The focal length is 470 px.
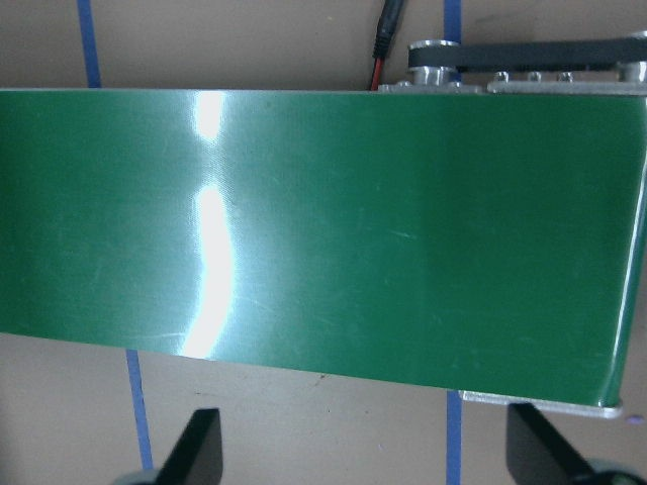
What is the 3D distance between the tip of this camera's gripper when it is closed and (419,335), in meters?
0.09

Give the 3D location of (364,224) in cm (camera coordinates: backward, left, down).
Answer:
(-24.0, -1.8, -0.8)

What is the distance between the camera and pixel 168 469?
111mm

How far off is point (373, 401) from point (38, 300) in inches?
9.06

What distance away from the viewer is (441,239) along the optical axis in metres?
0.23

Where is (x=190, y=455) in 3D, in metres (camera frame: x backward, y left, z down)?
(-0.117, 0.035, 0.054)

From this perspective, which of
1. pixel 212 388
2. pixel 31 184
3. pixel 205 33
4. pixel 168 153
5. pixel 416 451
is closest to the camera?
pixel 168 153

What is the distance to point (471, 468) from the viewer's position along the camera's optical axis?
1.087 feet

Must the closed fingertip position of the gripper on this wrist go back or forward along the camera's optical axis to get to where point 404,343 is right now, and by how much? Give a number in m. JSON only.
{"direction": "forward", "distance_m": 0.087}

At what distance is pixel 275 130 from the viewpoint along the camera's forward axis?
239mm

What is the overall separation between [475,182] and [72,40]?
0.29 metres

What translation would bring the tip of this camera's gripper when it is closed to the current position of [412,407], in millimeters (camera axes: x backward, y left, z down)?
(-171, -48, 59)

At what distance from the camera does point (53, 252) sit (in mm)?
280

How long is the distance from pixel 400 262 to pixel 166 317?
14.0cm

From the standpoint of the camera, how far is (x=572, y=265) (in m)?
0.22

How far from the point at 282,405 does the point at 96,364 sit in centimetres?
15.6

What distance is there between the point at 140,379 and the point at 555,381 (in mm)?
299

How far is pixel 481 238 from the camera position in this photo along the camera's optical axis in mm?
230

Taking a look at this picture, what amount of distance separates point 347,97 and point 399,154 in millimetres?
38

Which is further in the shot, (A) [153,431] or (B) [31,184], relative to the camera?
(A) [153,431]

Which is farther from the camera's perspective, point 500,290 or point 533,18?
point 533,18

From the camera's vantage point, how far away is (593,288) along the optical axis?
22.3 cm

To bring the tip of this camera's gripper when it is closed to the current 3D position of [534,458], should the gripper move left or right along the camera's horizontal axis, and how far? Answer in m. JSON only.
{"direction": "right", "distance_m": 0.044}

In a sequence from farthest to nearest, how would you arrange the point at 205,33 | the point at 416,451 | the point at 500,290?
the point at 416,451 > the point at 205,33 > the point at 500,290

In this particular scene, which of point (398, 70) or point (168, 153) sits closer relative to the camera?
point (168, 153)

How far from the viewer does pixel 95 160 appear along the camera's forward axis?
264 millimetres

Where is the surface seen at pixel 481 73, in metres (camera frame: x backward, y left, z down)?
(-0.243, -0.079, -0.087)
